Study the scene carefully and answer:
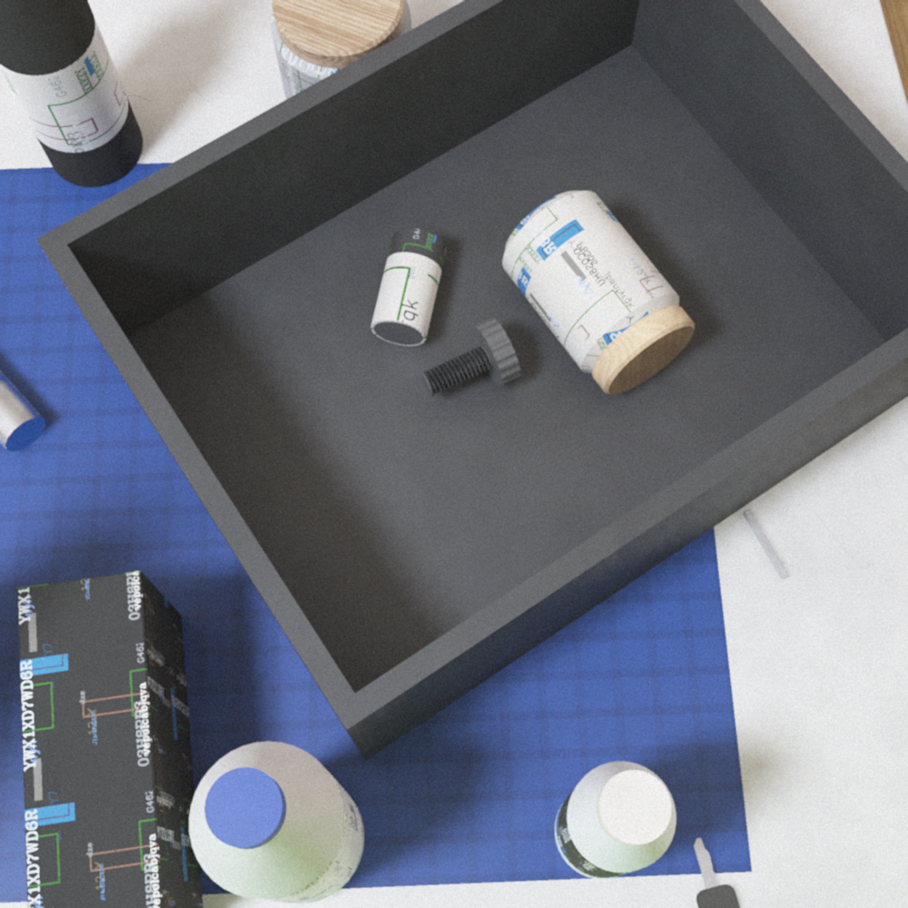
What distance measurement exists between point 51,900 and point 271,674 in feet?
0.569

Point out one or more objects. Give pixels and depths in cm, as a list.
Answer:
- battery (409, 287): 75.7 cm
- bolt (477, 360): 74.8 cm

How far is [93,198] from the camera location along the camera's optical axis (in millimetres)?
819

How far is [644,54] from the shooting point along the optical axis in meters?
0.843

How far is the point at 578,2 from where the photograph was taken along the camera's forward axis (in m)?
0.770

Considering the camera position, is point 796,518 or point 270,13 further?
point 270,13

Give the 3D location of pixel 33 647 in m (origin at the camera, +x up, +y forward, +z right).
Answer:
(-0.092, 0.624, -0.200)

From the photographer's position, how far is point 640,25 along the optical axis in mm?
827

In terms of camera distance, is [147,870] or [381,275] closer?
[147,870]

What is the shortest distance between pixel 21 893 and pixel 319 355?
0.335 m

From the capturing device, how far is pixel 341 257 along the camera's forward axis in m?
0.801

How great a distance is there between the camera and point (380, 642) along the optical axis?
720 millimetres

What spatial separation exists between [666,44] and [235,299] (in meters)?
0.309

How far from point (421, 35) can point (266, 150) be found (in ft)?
0.346

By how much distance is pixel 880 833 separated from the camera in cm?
68.8

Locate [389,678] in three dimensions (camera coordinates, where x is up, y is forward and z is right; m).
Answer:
(-0.102, 0.596, -0.030)

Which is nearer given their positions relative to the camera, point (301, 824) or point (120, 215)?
point (301, 824)

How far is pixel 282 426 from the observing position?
0.764m
